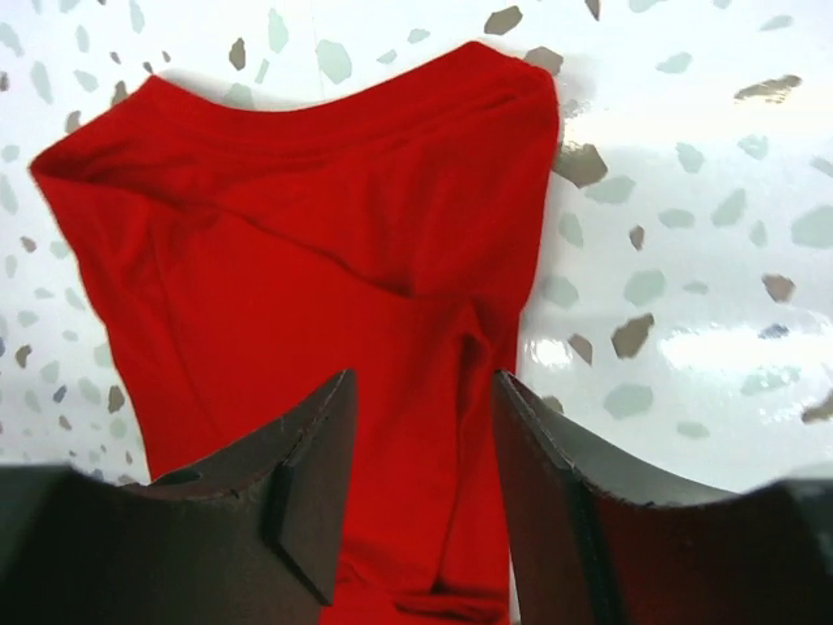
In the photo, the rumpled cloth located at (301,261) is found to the left of the gripper.
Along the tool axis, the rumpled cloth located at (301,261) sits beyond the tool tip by 0.085 m.
